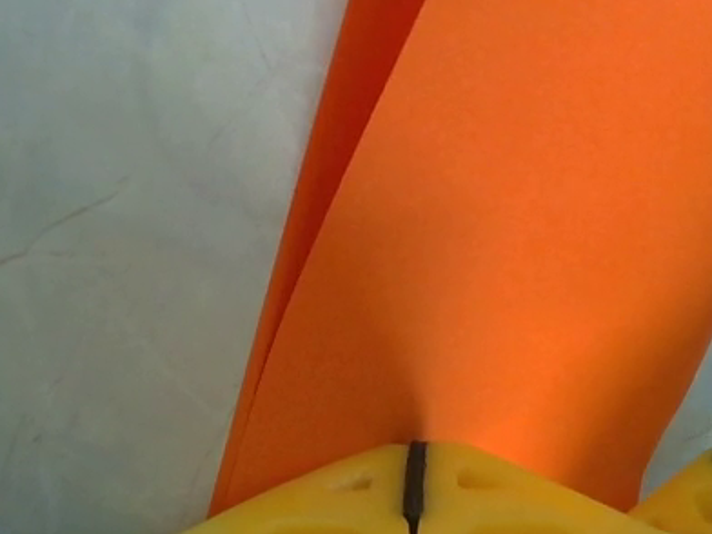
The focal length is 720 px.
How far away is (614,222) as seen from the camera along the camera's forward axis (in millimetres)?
91

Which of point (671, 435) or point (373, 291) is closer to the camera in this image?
point (373, 291)

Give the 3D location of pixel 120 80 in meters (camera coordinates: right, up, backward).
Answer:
(-0.016, 0.013, -0.049)

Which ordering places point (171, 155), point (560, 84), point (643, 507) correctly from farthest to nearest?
point (643, 507), point (560, 84), point (171, 155)

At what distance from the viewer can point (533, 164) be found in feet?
0.251

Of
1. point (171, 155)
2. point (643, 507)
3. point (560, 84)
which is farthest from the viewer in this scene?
point (643, 507)

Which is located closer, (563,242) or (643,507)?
(563,242)

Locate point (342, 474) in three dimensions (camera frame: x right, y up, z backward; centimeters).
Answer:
(-0.1, -2.2, -7.8)

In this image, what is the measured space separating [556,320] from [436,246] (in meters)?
0.027

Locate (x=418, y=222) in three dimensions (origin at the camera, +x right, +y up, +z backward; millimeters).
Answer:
(6, 4, -70)

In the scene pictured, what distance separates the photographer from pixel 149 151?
5.2 cm

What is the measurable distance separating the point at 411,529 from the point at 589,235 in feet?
0.138

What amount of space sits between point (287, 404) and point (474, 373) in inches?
1.02

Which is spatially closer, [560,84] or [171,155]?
[171,155]

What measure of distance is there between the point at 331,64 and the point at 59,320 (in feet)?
0.093

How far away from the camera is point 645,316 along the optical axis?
0.345ft

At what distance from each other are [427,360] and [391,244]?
16 millimetres

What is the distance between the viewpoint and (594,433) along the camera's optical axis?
0.356ft

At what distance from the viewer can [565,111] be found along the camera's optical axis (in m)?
0.076

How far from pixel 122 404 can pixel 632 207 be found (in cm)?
6.7

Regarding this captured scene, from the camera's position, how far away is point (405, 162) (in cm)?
6.6

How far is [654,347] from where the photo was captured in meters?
0.111

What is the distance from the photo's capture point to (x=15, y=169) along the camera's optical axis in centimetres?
4.7
